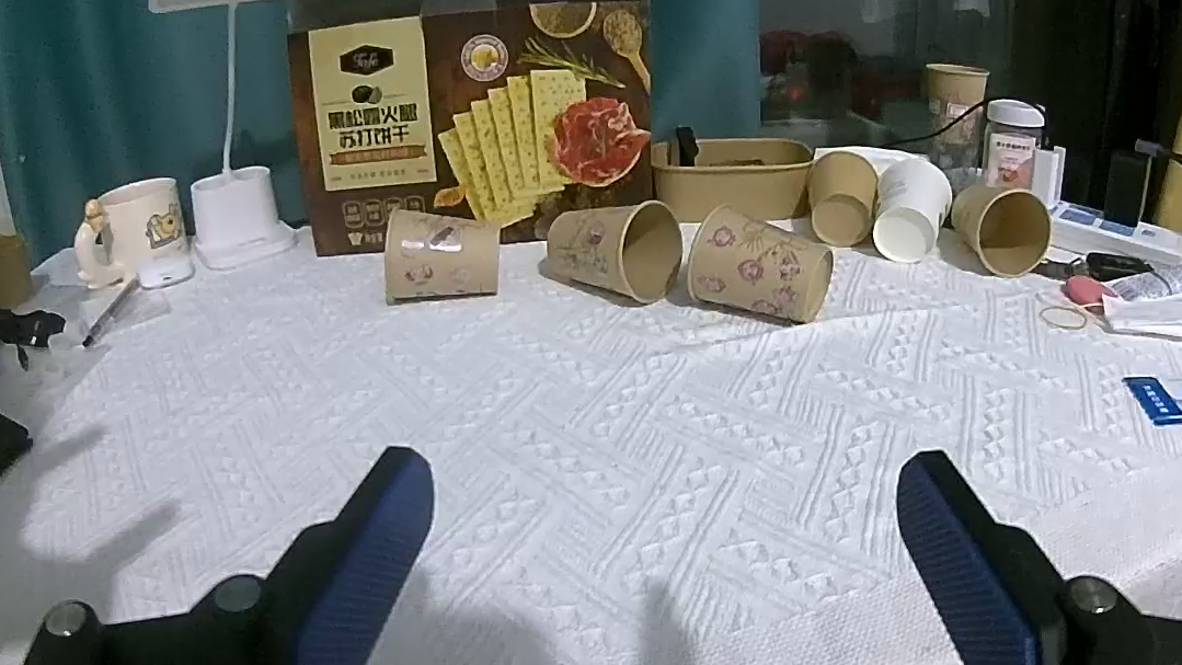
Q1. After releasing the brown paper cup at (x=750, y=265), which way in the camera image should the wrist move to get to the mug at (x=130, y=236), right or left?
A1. left

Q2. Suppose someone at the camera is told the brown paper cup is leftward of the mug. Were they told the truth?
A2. no

